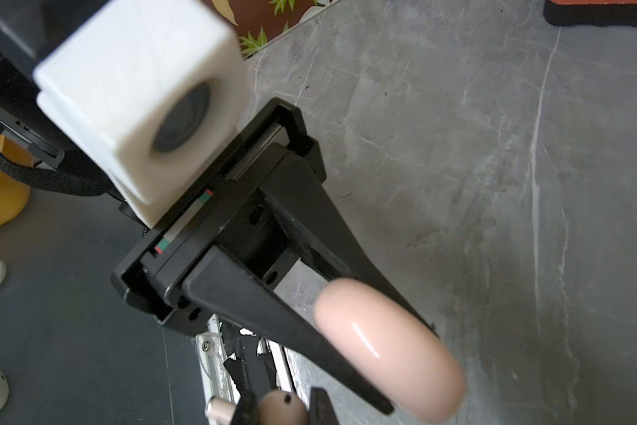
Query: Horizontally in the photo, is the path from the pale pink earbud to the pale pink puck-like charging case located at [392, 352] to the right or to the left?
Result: right
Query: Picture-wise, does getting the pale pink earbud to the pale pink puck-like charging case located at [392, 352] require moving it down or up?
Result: up
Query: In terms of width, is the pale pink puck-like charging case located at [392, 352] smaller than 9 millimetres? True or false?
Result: false
